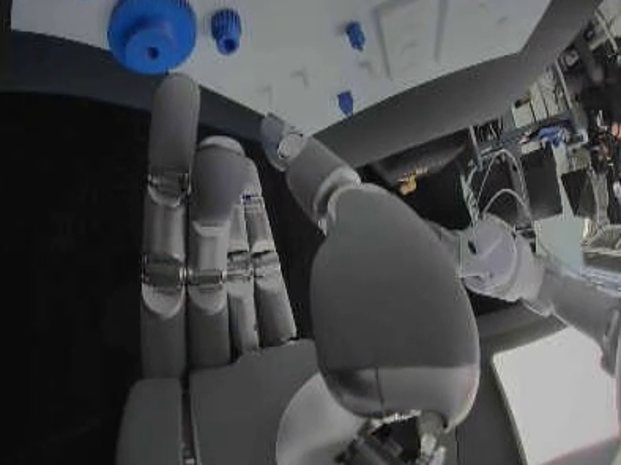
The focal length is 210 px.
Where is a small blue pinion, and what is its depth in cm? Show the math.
Position in the image: (226, 30)
Endpoints: (224, 8), (229, 54)
Apparent size = √((229 − 224)² + (54 − 8)²) = 46 px
Real size ≈ 2.8 cm
Distance from the camera = focal length × real size / apparent size = 210 × 2.8 / 46 = 12.8 cm
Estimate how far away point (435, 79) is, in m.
0.262
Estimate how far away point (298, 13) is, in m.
0.137
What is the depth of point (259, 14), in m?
0.130
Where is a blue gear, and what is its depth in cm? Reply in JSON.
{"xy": [150, 27], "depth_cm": 8.9}
